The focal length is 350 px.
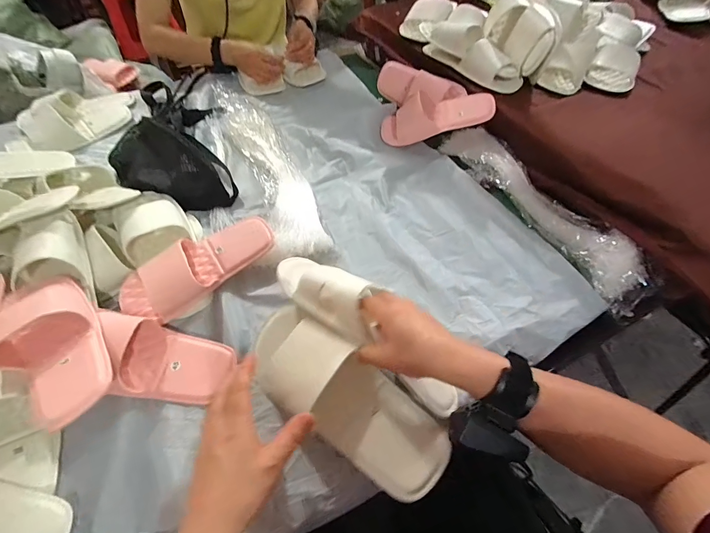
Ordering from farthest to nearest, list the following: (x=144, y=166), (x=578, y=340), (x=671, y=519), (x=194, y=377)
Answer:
(x=578, y=340)
(x=144, y=166)
(x=194, y=377)
(x=671, y=519)

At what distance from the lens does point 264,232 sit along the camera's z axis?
554 mm

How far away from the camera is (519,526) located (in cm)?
46.4

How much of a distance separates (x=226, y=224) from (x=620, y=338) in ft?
4.51

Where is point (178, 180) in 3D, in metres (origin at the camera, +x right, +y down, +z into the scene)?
(-0.304, -0.148, 0.602)

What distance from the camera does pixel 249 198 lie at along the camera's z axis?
66.5cm

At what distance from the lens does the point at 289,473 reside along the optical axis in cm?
40.6

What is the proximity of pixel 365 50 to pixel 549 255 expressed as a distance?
0.78 m

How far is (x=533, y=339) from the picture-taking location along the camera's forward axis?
49.6cm

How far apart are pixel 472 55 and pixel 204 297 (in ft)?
2.26

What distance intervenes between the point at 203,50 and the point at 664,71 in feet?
3.39

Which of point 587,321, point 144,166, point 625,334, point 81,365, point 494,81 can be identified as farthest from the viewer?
point 625,334

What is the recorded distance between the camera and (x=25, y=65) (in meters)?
0.94

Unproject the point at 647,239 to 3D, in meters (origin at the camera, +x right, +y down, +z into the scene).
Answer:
(0.450, -0.042, 0.539)

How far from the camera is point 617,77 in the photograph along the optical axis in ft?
2.33

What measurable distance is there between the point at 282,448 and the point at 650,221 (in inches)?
23.71

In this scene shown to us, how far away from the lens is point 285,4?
101.7 cm

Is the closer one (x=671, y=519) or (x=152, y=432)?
(x=671, y=519)

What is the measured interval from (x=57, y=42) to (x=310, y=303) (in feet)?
7.88

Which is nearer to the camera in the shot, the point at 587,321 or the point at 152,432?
the point at 152,432

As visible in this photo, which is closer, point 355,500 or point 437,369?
point 437,369

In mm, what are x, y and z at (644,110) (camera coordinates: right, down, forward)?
(572, -308, 691)

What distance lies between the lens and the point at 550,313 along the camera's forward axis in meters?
0.52
